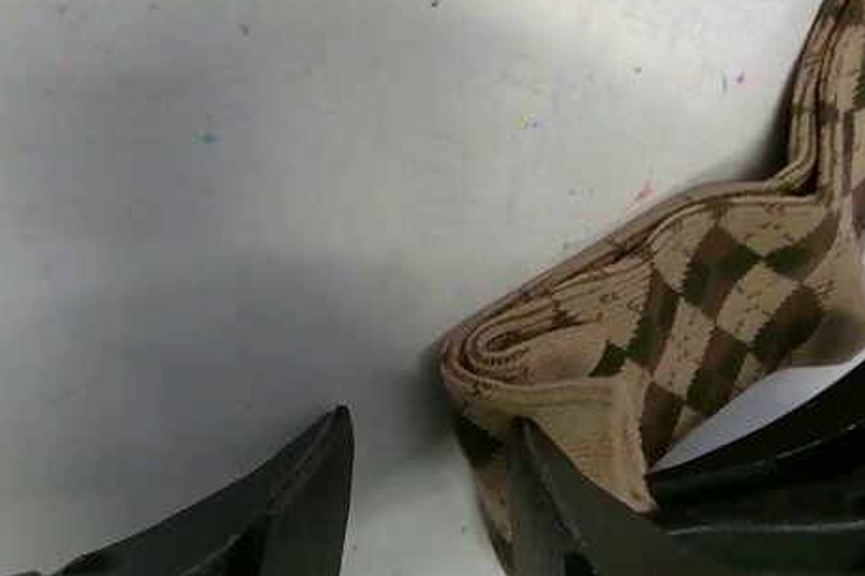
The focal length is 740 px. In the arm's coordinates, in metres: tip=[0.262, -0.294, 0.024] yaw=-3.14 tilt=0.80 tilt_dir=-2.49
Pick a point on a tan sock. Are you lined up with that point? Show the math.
Tan sock: at (734, 282)
Going straight down, the gripper lands at: (389, 403)
Gap right in the picture ≈ 0.105 m
Gap up in the picture ≈ 0.009 m
Picture right, in the arm's axes = (cos(yaw), sin(yaw)) = (cos(-3.14), sin(-3.14)) = (-1.000, -0.002)
Picture up, in the arm's axes = (-sin(yaw), cos(yaw)) = (0.002, -1.000)
Move = gap right * picture right + gap up * picture up = 0.105 * (-1.000, -0.002) + 0.009 * (0.002, -1.000) = (-0.105, -0.009) m
Goal = tip + move = (0.262, -0.294) + (-0.105, -0.009) = (0.157, -0.303) m
Distance to move = sqrt((-0.105)^2 + (-0.009)^2) = 0.105 m
Lined up (within 0.02 m)? 0.105 >= 0.02, so no
